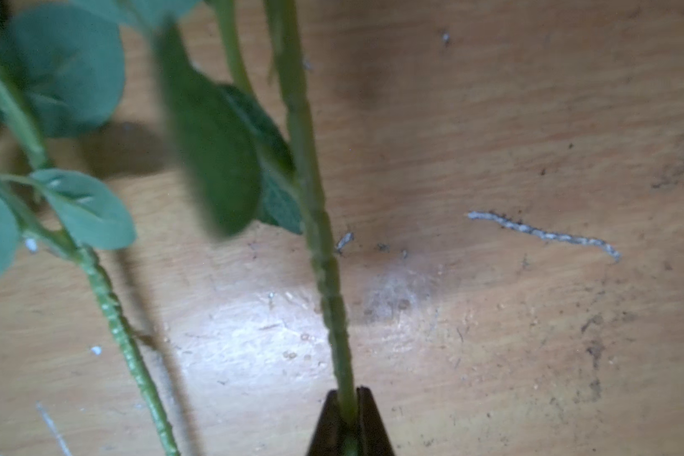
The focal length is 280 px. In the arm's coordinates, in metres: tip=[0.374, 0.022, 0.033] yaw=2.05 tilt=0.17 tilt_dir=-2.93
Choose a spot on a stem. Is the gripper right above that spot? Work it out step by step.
Stem: at (90, 263)
Where the gripper would land: (340, 356)
Error right in the image ≈ -0.083 m
Error up in the image ≈ 0.042 m
Image right, in the arm's axes = (cos(yaw), sin(yaw)) = (cos(2.05), sin(2.05)) = (-0.461, 0.887)
Image up, in the arm's axes = (-sin(yaw), cos(yaw)) = (-0.887, -0.461)
Move = error right · image right + error up · image up = -0.083 · (-0.461, 0.887) + 0.042 · (-0.887, -0.461) = (0.001, -0.093) m
New position = tip + move = (0.374, 0.022) + (0.001, -0.093) = (0.375, -0.071) m
Distance to move = √(0.001² + (-0.093)²) = 0.093 m
Lined up (within 0.02 m)? 0.093 ≥ 0.02, so no
